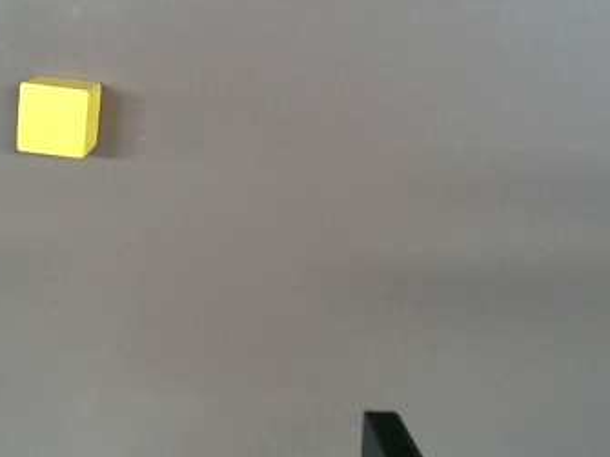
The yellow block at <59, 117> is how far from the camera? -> The distance between the lens and the yellow block at <59, 117> is 47.1 centimeters.
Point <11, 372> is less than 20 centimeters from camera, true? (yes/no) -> No.
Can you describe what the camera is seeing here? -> The camera is looking at a plain grey surface that is mostly empty. A bright yellow block sits near the upper left corner, with soft shadows beside it. A small black piece, probably part of the gripper, shows at the bottom edge.
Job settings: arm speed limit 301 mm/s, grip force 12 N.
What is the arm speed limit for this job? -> The arm speed limit is 301 mm/s.
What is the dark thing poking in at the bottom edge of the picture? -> It looks like the tip of a gripper finger, though only a small black part of it is in view.
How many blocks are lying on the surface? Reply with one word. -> One
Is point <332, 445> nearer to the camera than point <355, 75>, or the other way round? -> For point <355, 75> versus point <332, 445>, closer to the camera is point <355, 75>.
